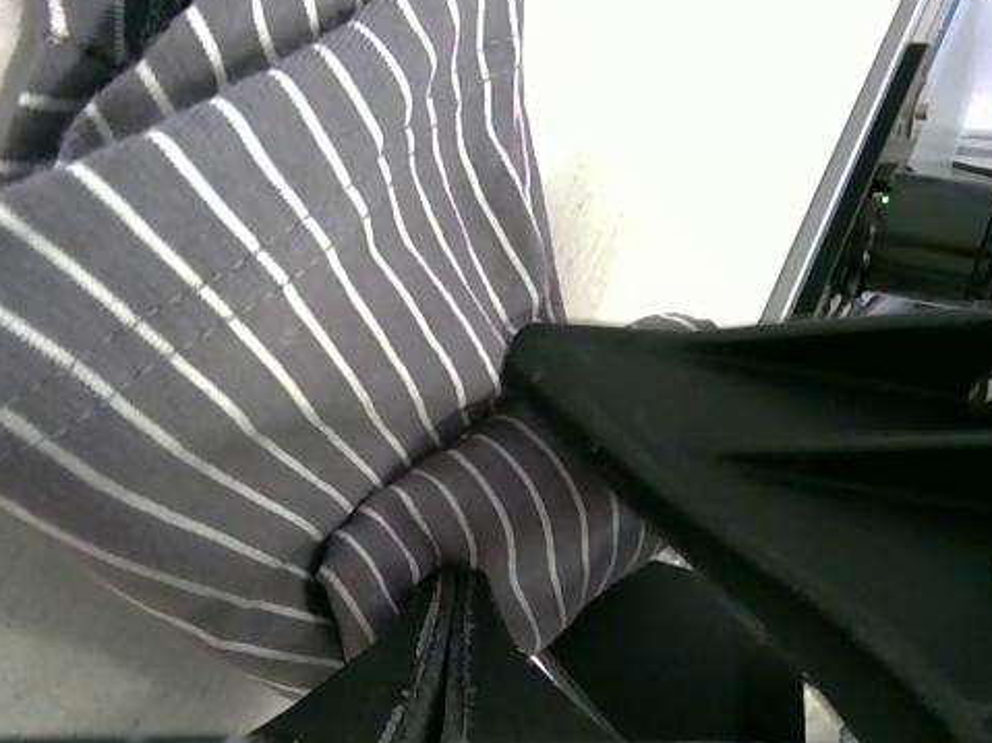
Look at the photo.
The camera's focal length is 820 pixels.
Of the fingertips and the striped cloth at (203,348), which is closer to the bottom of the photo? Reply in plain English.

The fingertips are closer to the bottom edge than the striped cloth at (203,348).

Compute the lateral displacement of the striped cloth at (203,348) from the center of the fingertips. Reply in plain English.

Best guess: 3 centimeters to the left.

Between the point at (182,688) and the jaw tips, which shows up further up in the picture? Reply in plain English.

In the picture, the jaw tips appear further up.

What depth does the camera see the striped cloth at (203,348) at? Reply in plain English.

Somewhere near 11 centimeters.

